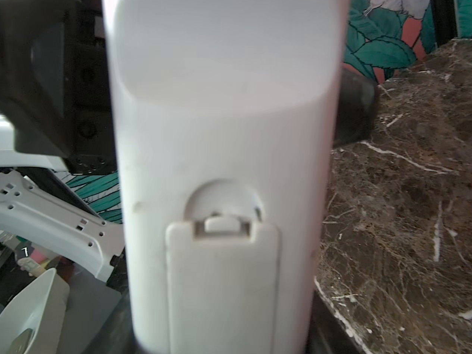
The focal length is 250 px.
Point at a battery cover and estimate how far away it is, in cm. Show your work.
Location: (223, 287)
Endpoints: (168, 288), (276, 290)
Apparent size = sqrt((276 - 168)^2 + (290 - 288)^2) = 108 px
True size ≈ 2.4 cm
Distance = focal length * true size / apparent size = 250 * 2.4 / 108 = 5.6 cm
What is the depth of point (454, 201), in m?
0.325
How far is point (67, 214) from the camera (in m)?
0.372
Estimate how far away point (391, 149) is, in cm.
43.8
